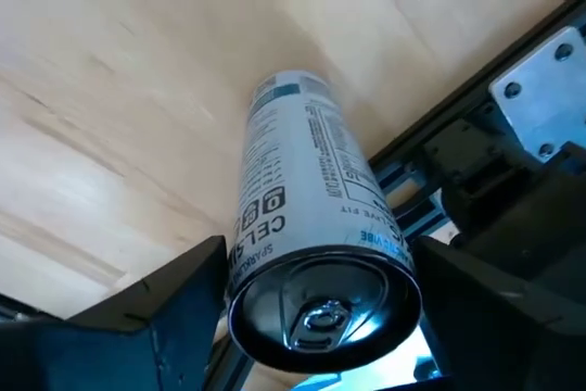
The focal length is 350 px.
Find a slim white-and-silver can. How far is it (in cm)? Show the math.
Pixel: (306, 186)
Edges: (239, 216), (399, 230)
Apparent span = √((399 - 239)² + (230 - 216)²) = 161 px
Physical span ≈ 4.9 cm
Distance from the camera = focal length · physical span / apparent span = 350 · 4.9 / 161 = 10.7 cm
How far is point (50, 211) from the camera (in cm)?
25.7
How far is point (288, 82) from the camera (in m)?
0.19
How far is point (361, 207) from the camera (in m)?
0.10
